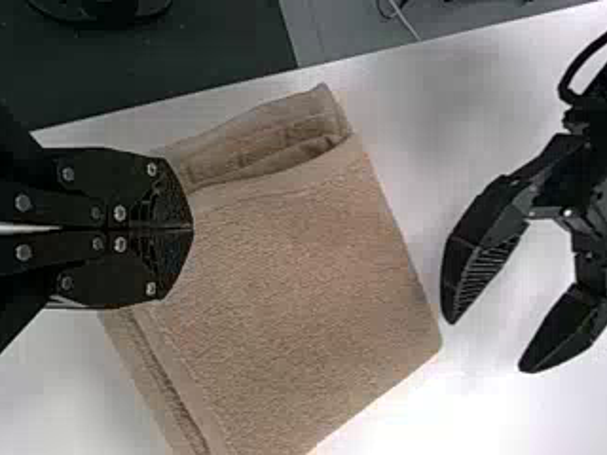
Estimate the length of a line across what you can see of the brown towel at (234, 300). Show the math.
Real size: about 17.9 cm
Edge pixels: (120, 350), (396, 230)
Size in the image = sqrt((396 - 120)^2 + (350 - 230)^2) = 301 px
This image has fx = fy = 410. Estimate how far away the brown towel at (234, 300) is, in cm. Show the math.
Distance from the camera = focal length * real size / size in the image = 410 * 17.9 / 301 = 24.4 cm
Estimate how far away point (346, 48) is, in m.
1.238
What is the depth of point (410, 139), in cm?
32.8
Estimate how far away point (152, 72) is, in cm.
67.8
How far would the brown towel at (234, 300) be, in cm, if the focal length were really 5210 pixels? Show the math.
Distance from the camera = focal length * real size / size in the image = 5210 * 17.9 / 301 = 309.8 cm
